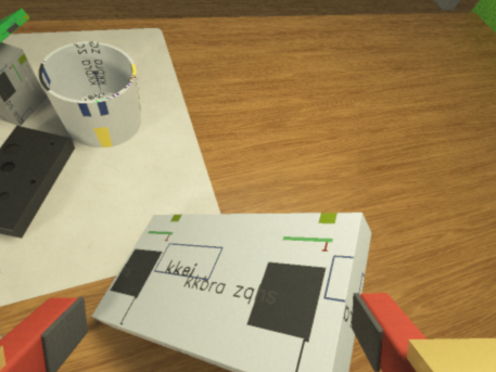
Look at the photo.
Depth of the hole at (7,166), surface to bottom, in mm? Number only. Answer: 7
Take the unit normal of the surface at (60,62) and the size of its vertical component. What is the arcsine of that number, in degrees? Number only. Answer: 1
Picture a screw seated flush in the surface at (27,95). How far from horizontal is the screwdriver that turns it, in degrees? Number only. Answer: 0
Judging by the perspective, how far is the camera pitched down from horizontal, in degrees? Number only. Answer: 57
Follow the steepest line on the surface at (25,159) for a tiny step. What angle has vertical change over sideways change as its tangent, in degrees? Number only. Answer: 0
